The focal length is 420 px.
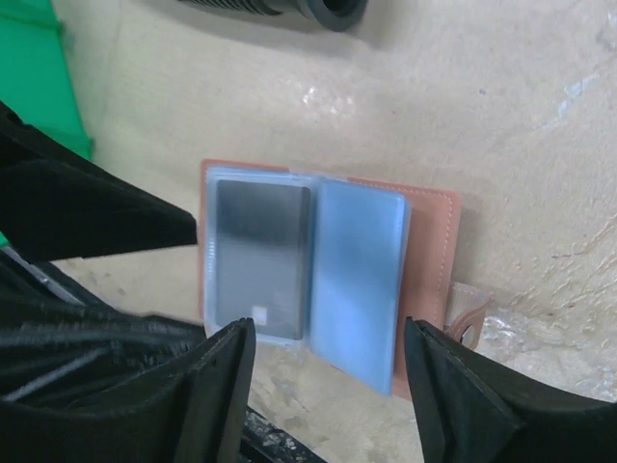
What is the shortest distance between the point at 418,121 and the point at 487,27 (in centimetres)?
4.9

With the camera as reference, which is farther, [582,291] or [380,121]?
[380,121]

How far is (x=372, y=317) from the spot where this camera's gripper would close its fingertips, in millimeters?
61

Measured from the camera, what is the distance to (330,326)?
22.0cm

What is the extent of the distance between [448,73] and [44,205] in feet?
0.587

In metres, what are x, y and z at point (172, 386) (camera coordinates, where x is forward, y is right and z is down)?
(0.082, -0.026, 0.030)

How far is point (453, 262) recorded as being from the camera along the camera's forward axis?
199 mm

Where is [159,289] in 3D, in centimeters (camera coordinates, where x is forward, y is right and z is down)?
(30.7, -10.7, 4.2)

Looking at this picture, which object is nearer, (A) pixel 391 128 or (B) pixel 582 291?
(B) pixel 582 291

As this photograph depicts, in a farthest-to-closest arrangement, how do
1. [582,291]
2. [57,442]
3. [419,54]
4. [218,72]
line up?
[218,72]
[419,54]
[582,291]
[57,442]

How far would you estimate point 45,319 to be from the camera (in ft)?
0.398

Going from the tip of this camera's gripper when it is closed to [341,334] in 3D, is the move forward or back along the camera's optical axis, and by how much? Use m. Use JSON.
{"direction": "forward", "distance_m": 0.069}

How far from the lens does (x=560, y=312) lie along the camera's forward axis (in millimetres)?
177

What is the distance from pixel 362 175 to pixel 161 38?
165 mm

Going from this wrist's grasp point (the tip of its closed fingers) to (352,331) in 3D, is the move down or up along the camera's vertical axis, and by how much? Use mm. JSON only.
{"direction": "down", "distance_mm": 23}

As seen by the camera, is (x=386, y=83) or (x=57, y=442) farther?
(x=386, y=83)

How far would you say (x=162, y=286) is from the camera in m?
0.305

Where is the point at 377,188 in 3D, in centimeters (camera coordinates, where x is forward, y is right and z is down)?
(19.6, 3.3, -2.0)

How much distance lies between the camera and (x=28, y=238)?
0.176m

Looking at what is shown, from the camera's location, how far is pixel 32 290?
15.40 inches

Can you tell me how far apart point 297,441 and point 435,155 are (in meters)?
0.193

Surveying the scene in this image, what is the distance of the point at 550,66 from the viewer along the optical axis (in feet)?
0.551

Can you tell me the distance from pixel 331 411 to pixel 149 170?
19.9cm

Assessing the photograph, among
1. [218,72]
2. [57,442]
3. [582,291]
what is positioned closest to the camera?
[57,442]

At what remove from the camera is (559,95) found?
0.167 m

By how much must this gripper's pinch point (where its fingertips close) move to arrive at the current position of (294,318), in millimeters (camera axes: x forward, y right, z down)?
(82, -15, 19)

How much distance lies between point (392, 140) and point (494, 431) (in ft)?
0.533
